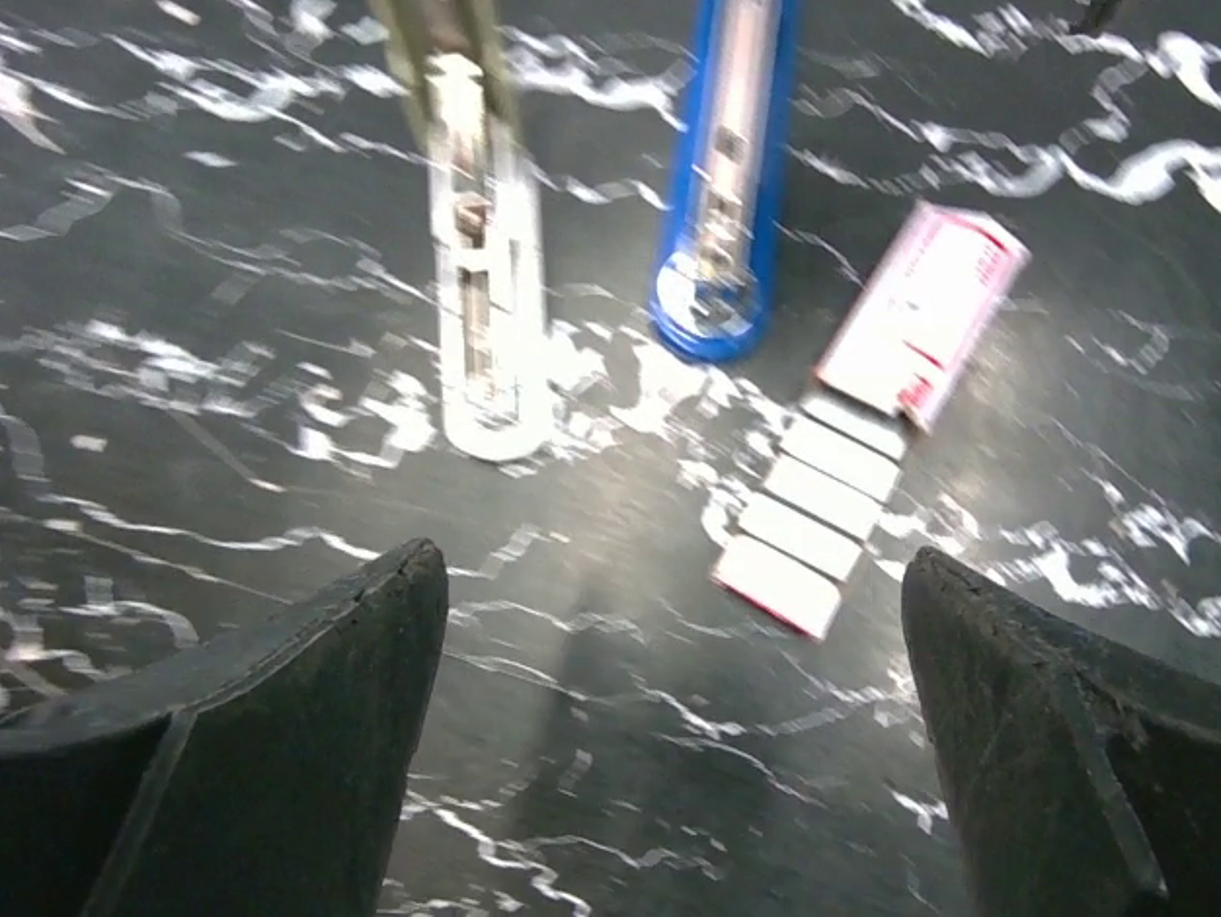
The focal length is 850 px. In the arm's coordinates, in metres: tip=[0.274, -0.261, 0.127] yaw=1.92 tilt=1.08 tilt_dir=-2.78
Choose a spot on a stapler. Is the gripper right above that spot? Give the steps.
Stapler: pixel (443, 49)
Where the gripper would land: (679, 586)
Offset right in the image: about -0.065 m
Offset up in the image: about 0.142 m
Image right, in the arm's axes = (cos(yaw), sin(yaw)) = (cos(1.92), sin(1.92)) = (-0.342, 0.940)
Image up, in the arm's axes = (-sin(yaw), cos(yaw)) = (-0.940, -0.342)
Move = offset right * image right + offset up * image up = -0.065 * (-0.342, 0.940) + 0.142 * (-0.940, -0.342) = (-0.111, -0.110) m
Target = tip + move = (0.274, -0.261) + (-0.111, -0.110) = (0.163, -0.371) m
Distance to move = sqrt((-0.111)^2 + (-0.110)^2) = 0.156 m
Lined up (within 0.02 m)? 0.156 >= 0.02, so no
